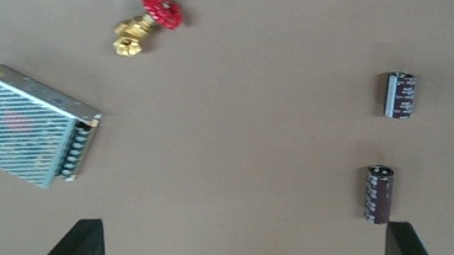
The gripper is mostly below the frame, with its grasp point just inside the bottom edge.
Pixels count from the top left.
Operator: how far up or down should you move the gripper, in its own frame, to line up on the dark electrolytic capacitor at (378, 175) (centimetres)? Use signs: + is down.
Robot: 9.4
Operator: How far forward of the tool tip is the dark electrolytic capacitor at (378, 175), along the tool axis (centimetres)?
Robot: 37.1
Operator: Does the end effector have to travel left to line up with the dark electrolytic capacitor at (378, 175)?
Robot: no
